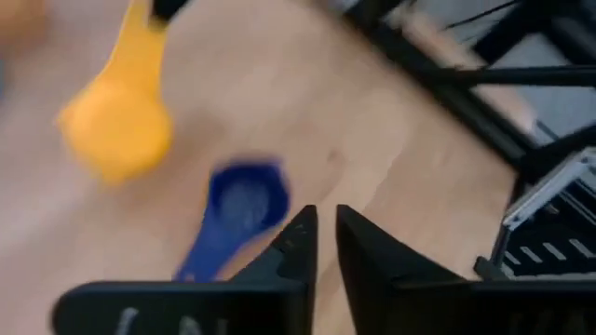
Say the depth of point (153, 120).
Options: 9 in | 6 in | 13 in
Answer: 9 in
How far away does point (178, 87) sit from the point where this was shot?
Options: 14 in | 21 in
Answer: 14 in
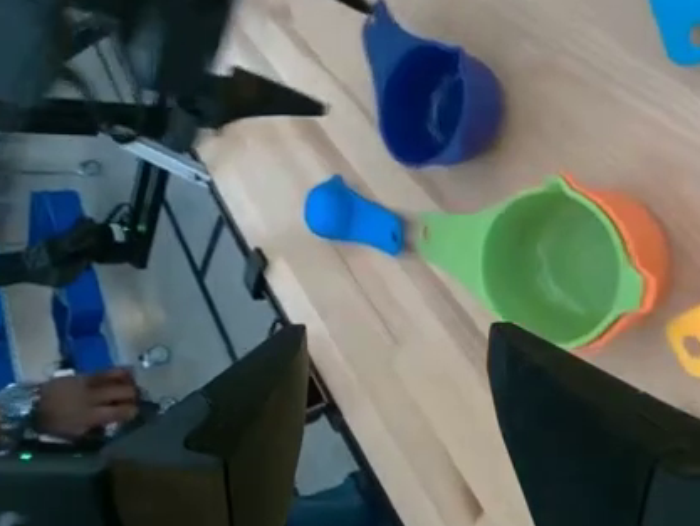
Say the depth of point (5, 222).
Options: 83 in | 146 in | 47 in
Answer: 146 in
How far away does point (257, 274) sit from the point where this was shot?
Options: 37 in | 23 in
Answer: 23 in
